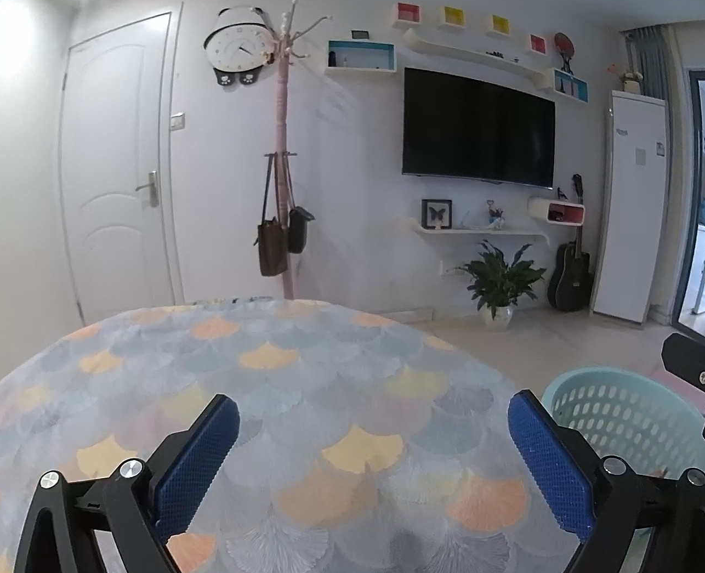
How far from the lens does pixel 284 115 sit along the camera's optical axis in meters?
1.397

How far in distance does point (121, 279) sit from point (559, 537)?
2.195 meters

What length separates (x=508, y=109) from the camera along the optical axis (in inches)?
65.27

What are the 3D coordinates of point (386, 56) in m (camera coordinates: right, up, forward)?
(0.160, 1.254, 1.513)

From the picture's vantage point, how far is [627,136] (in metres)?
1.525

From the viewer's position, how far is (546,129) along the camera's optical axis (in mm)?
1726

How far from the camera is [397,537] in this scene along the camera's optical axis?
0.475 ft

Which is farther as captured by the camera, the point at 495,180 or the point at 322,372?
the point at 495,180

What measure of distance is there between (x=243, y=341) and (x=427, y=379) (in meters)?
0.196

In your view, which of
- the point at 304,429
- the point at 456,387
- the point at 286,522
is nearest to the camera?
the point at 286,522

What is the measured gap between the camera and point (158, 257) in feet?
5.582

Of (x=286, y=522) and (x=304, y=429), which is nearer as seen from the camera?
(x=286, y=522)

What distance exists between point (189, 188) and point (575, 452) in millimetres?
1900

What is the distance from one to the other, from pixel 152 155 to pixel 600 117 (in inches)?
118.15

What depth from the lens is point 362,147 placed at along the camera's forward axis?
169.0cm

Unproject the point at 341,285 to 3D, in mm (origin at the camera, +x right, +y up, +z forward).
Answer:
(-64, 3, 1921)

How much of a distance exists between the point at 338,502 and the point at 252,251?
67.66 inches

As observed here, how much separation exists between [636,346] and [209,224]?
8.911 ft

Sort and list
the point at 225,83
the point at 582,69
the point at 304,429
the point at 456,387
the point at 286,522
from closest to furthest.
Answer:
1. the point at 286,522
2. the point at 304,429
3. the point at 456,387
4. the point at 225,83
5. the point at 582,69

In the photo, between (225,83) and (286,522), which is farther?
(225,83)

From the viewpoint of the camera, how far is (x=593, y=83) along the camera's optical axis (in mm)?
1680

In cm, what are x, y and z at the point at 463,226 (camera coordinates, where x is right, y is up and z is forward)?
(65.9, 36.6, 192.0)

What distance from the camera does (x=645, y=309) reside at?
1.742 metres
